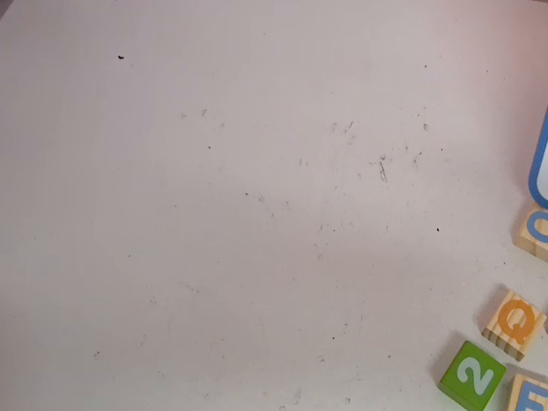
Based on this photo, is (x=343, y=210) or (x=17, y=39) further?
(x=17, y=39)

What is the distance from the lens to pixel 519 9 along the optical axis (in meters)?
0.438

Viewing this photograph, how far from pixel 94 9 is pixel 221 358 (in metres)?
0.305

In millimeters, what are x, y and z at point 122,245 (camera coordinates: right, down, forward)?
(-89, 26, 369)

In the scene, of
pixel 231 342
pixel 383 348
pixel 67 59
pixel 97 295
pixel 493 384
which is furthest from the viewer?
pixel 67 59

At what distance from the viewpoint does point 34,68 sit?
46.3 centimetres

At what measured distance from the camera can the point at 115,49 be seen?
0.465 meters

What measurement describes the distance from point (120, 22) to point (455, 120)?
0.279m

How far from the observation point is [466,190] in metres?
0.348

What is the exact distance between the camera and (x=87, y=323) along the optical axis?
344mm

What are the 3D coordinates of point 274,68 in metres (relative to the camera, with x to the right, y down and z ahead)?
(0.006, -0.101, 0.436)

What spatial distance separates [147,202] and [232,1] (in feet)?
0.639

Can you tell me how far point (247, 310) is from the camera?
1.081ft

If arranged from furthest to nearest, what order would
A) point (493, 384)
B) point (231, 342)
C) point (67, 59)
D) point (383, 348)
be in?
1. point (67, 59)
2. point (231, 342)
3. point (383, 348)
4. point (493, 384)

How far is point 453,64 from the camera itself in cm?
41.3

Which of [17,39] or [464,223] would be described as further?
[17,39]

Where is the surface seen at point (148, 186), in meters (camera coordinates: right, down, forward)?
(-0.077, -0.010, 0.390)

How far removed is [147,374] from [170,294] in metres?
0.047

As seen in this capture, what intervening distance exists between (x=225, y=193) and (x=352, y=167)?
8.9cm

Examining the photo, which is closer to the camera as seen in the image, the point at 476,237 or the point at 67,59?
the point at 476,237

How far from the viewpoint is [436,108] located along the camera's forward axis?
1.285 feet

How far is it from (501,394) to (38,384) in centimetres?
26.3

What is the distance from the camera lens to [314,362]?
0.304 metres
